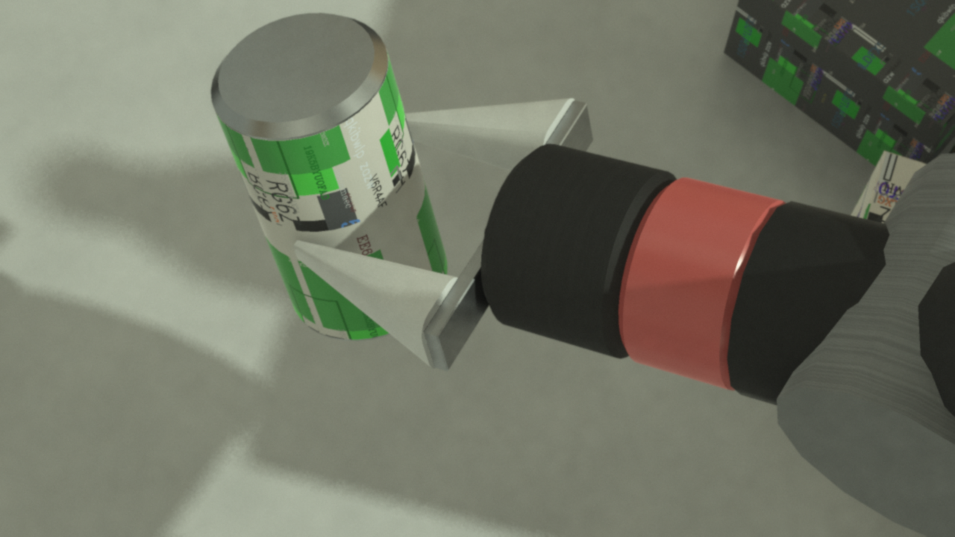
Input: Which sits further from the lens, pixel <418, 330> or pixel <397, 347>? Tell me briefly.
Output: Of the pair pixel <397, 347> and pixel <418, 330>, the one farther out is pixel <397, 347>.
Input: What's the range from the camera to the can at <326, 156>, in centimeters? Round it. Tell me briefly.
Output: The camera sees the can at <326, 156> at a depth of 61 cm.
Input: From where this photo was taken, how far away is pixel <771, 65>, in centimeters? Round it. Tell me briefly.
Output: Pixel <771, 65> sits 93 cm from the camera.
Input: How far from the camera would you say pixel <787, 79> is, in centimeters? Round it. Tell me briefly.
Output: From the lens, pixel <787, 79> is about 93 cm away.
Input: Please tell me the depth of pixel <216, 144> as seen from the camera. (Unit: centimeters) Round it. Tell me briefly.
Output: Relative to the camera, pixel <216, 144> sits at a depth of 93 cm.
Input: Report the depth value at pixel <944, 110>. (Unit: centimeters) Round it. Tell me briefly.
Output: In camera coordinates, pixel <944, 110> has a depth of 86 cm.
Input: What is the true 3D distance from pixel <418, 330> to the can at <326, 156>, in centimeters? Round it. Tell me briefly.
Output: The distance of pixel <418, 330> from the can at <326, 156> is about 7 cm.
